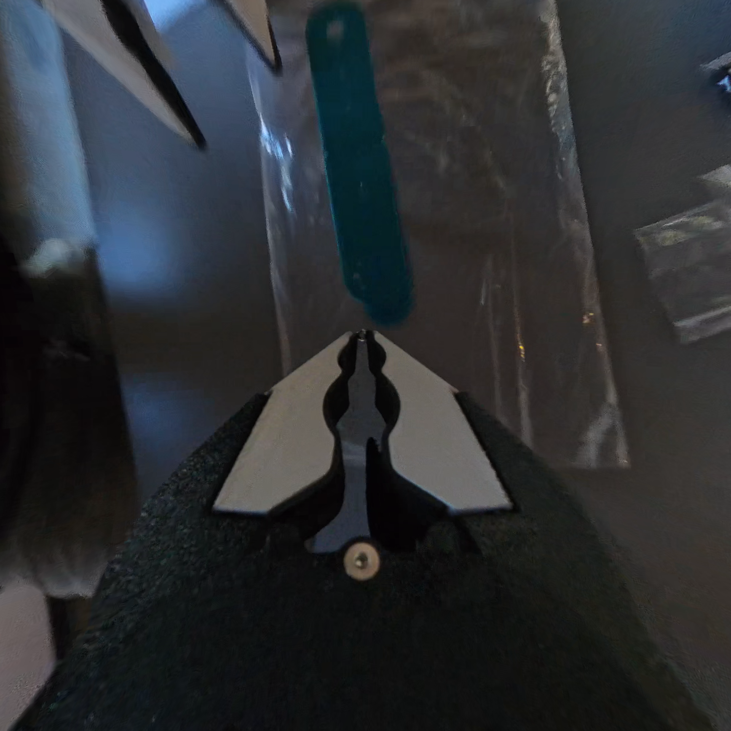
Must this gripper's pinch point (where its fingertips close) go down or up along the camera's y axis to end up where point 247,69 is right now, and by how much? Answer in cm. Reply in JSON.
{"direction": "up", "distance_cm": 17.6}

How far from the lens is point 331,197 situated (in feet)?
0.41

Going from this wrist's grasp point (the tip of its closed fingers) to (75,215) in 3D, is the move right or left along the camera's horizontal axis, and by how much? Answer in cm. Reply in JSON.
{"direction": "left", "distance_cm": 108.4}

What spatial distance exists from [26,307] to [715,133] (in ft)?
2.20

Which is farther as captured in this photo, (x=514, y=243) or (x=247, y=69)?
(x=247, y=69)

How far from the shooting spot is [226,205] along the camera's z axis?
7.78 inches

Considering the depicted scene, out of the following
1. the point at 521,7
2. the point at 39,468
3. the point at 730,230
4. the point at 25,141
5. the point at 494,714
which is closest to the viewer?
the point at 494,714

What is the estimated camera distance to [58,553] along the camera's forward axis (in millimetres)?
408

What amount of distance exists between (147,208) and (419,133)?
18.5 cm

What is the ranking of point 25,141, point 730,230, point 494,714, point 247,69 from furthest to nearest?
point 25,141 > point 247,69 > point 730,230 > point 494,714

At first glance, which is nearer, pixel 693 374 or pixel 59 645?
pixel 693 374

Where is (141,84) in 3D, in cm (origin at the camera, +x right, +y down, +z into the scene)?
(-9.3, -11.7, 12.8)

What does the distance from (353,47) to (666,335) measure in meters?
0.19

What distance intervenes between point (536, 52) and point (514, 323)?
148 millimetres

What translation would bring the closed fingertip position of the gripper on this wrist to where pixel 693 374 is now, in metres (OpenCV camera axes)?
(0.157, 0.020, -0.006)

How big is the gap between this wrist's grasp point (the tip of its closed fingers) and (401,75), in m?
0.16

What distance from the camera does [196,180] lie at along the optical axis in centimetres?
20.2

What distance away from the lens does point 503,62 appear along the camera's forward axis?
169 millimetres

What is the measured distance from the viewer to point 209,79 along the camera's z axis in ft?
0.66

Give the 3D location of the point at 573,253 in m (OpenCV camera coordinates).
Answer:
(0.108, -0.058, 0.159)

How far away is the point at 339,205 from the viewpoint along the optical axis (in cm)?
12.5

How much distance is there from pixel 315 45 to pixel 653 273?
7.40 inches

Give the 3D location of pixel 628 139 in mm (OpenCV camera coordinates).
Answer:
(134, -115, 156)

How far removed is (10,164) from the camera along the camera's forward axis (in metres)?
1.22

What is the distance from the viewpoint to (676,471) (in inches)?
5.72

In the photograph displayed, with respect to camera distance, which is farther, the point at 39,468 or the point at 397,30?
the point at 39,468

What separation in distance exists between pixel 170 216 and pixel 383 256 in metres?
0.17
